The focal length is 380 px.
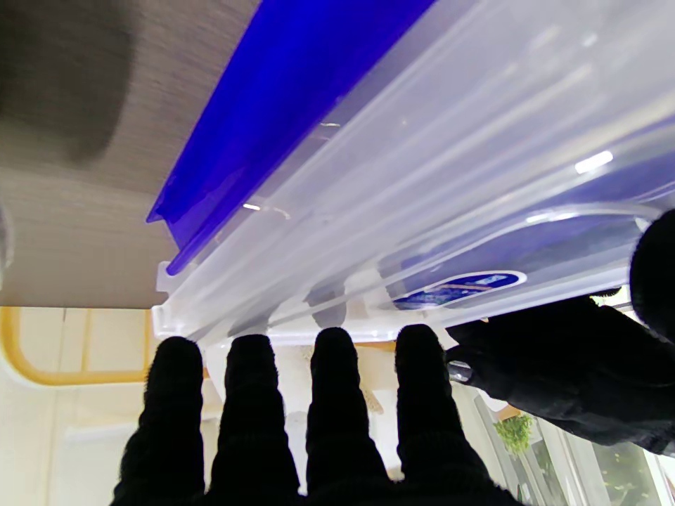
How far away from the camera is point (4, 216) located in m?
0.081

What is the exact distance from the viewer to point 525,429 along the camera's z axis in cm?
78.0

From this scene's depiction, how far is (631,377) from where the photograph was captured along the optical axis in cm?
20.1

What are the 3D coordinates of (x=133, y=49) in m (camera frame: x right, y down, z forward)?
(-0.057, -0.057, 0.104)

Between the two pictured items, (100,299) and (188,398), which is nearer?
(188,398)

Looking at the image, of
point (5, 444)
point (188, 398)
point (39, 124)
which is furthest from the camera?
point (5, 444)

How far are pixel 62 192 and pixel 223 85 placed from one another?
10.0cm

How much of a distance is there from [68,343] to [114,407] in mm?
69

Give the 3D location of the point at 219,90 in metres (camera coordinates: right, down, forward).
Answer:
(-0.038, -0.052, 0.120)

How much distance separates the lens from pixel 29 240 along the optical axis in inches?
7.82

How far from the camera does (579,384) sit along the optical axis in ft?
0.673

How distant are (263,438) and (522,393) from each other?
0.165 m

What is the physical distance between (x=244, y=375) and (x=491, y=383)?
15.3cm

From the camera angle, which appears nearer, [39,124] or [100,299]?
[39,124]

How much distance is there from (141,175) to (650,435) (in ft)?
0.915

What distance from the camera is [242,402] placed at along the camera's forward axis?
0.329 ft

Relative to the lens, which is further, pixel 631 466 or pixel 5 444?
pixel 631 466

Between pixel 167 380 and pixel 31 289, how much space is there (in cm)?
25.3

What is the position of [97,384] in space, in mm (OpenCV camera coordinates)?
(-210, 115, 324)

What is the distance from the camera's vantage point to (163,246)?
232 millimetres

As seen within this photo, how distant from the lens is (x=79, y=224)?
19.0 cm

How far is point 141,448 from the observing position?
87 millimetres

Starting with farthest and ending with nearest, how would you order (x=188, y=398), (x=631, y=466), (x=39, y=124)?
(x=631, y=466) → (x=39, y=124) → (x=188, y=398)
